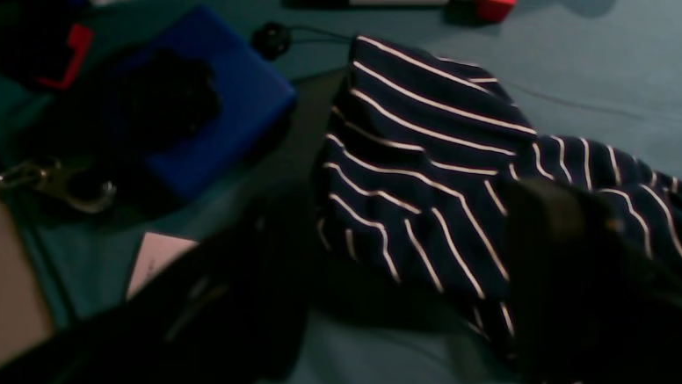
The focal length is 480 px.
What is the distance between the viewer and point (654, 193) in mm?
370

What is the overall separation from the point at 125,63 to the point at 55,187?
3.85 inches

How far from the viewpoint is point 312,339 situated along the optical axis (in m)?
0.367

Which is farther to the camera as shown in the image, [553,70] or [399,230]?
[553,70]

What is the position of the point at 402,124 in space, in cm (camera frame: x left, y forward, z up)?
(-5.0, 38.3, 5.3)

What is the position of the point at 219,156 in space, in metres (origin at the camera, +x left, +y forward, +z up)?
(0.083, 0.361, 0.023)

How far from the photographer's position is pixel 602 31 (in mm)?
477

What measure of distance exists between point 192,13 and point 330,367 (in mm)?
283

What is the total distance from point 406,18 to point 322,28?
7.8 centimetres

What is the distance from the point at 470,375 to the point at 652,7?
0.441m

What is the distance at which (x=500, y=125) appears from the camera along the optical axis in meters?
0.402

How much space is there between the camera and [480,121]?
0.401 m

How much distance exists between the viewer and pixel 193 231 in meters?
0.383

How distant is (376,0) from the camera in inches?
17.58

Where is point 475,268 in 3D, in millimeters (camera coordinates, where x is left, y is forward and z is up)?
(-101, 343, -57)

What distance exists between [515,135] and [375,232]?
161 millimetres

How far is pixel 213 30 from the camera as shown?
385 mm

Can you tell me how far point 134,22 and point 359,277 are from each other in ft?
0.864

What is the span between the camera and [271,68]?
0.380m
